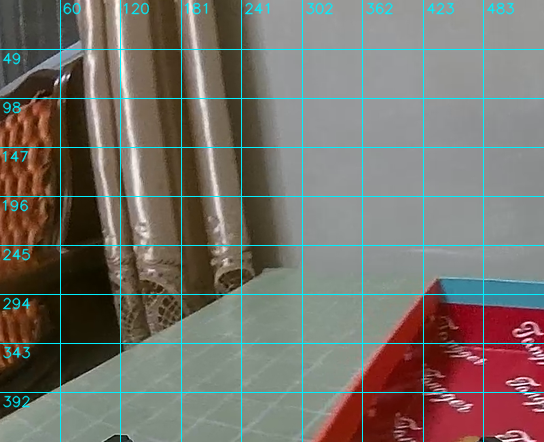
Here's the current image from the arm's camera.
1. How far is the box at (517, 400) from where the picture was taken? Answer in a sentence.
From the lens, the box at (517, 400) is about 28.4 cm away.
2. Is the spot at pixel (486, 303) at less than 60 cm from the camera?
Yes.
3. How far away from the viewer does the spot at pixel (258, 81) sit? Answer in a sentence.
The z-distance from the camera to the spot at pixel (258, 81) is 74.5 cm.
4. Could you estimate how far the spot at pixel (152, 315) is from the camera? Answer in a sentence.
From where the picture was taken, the spot at pixel (152, 315) is about 69.7 cm away.
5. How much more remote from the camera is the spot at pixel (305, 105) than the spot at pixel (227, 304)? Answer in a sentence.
From the viewpoint, the spot at pixel (305, 105) is farther than the spot at pixel (227, 304) by approximately 14.0 cm.
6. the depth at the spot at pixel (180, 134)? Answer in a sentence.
The depth at the spot at pixel (180, 134) is 72.5 cm.
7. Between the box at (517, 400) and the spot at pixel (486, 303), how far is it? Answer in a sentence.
The direct distance between the spot at pixel (486, 303) and the box at (517, 400) works out to 9.2 cm.
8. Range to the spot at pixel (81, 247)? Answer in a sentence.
The distance from the camera to the spot at pixel (81, 247) comes out to 74.9 cm.
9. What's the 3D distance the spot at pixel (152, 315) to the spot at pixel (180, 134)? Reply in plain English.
Straight-line distance, the spot at pixel (152, 315) to the spot at pixel (180, 134): 26.1 cm.
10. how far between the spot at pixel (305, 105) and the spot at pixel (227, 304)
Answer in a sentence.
Measured in 3D, the distance from the spot at pixel (305, 105) to the spot at pixel (227, 304) is 31.0 cm.
